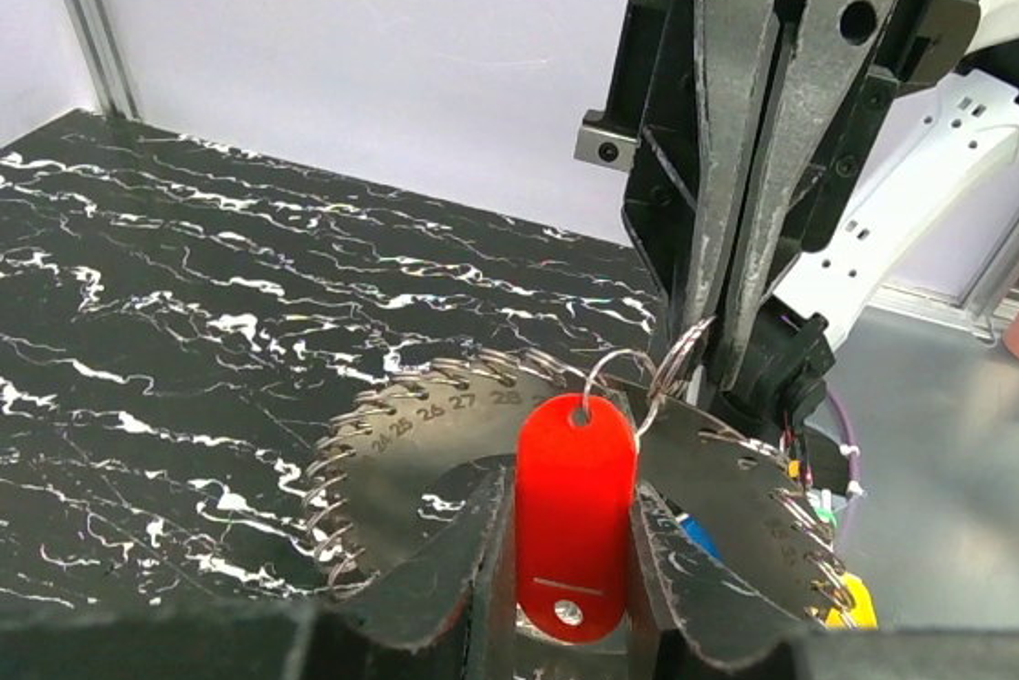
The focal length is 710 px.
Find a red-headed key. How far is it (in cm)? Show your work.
Location: (576, 512)
Opposite edges: (517, 444), (636, 480)
Apparent size = √((636 − 517)² + (480 − 444)²) = 124 px
Actual size ≈ 2.2 cm
Depth = focal length × actual size ÷ apparent size = 710 × 2.2 ÷ 124 = 12.6 cm
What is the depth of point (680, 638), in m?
0.067
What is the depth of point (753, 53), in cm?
14.8
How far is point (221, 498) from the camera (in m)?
0.490
